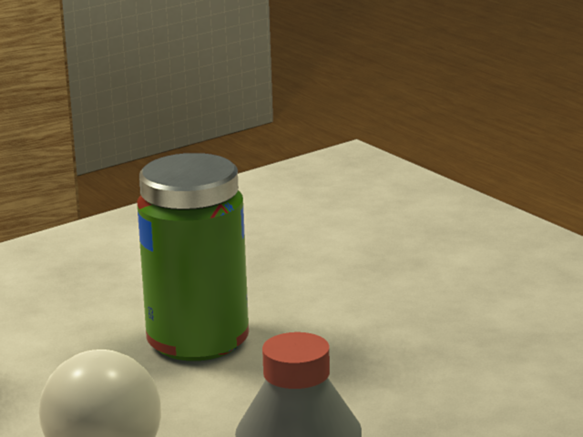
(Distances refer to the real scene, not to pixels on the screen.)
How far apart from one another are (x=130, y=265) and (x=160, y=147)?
2.205 m

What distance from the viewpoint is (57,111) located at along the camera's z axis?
227.7 centimetres

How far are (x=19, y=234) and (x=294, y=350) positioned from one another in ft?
5.194

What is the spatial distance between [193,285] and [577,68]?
2878mm

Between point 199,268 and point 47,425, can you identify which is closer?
point 47,425

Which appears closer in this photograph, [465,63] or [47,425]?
[47,425]

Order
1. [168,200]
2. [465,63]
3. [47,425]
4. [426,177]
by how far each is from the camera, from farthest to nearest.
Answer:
[465,63]
[426,177]
[168,200]
[47,425]

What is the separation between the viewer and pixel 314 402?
77.3 cm

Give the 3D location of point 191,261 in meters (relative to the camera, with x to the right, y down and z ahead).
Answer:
(-0.060, 0.026, 1.041)

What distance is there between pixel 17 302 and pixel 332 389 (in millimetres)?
425

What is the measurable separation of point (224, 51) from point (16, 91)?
3.977 feet

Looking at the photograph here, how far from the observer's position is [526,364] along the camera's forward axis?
1.057 meters

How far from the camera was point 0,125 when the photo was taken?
7.382ft

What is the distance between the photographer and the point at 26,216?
2.310 metres

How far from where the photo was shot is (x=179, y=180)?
40.80 inches

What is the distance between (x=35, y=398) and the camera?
1036mm

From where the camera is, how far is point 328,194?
1.318 metres

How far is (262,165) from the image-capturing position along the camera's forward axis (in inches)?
131.36

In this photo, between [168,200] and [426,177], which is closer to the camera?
[168,200]

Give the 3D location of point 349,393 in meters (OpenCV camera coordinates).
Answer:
(0.034, 0.104, 1.030)

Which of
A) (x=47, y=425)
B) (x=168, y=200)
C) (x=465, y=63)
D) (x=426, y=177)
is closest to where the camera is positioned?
(x=47, y=425)

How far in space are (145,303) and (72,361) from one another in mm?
141

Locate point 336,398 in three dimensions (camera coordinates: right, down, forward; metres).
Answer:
(0.020, 0.081, 0.784)
